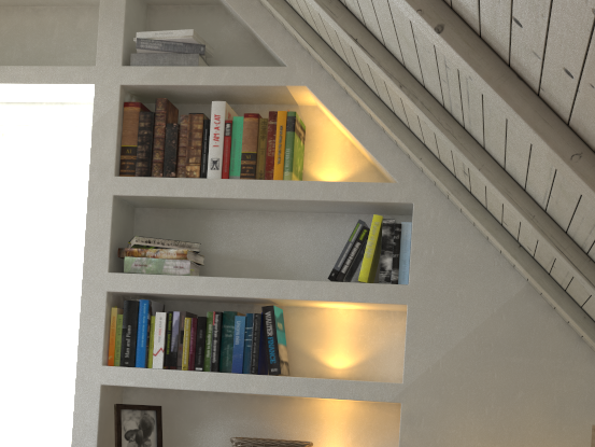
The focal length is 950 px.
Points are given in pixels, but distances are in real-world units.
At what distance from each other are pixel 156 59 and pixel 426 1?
2084 mm

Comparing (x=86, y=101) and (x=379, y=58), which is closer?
(x=379, y=58)

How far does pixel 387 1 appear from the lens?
178 centimetres

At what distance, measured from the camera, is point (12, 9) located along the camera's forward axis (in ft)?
12.5

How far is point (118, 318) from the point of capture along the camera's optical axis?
3.31 metres

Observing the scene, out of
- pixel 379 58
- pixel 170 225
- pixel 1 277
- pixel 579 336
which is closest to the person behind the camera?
pixel 379 58

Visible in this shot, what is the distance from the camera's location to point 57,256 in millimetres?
3749

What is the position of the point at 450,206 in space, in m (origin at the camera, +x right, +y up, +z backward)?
(0.50, 0.05, -3.11)

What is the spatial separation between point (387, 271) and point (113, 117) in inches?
43.2

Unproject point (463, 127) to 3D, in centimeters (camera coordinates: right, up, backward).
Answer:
(35, 20, -204)

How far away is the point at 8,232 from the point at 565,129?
2.87m

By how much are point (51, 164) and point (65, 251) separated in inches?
13.7

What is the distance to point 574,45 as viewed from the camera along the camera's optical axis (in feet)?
3.75

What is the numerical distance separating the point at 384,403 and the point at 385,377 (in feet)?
0.30

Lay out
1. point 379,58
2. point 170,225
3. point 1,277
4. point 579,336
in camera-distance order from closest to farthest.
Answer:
1. point 379,58
2. point 579,336
3. point 170,225
4. point 1,277

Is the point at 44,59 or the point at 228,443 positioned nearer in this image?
the point at 228,443

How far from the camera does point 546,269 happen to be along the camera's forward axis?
8.26 feet

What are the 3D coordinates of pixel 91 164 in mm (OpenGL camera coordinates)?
(-709, 196, -3390)

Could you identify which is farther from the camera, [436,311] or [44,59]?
[44,59]

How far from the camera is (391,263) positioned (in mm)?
3140

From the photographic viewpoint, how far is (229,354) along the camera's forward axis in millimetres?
3211

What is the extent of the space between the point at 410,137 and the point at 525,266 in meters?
0.48

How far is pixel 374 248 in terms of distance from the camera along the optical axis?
3161 millimetres
